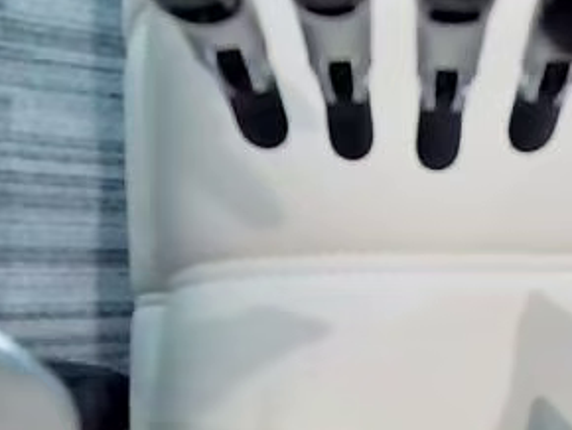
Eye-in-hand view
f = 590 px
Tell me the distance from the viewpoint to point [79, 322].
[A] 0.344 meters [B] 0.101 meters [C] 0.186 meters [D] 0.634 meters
D
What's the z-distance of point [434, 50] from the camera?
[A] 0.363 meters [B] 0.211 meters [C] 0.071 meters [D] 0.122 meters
D
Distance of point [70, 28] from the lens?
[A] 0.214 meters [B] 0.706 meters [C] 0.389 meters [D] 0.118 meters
B
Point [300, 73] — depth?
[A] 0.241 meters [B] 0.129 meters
A
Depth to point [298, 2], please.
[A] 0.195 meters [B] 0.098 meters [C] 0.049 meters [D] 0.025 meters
B
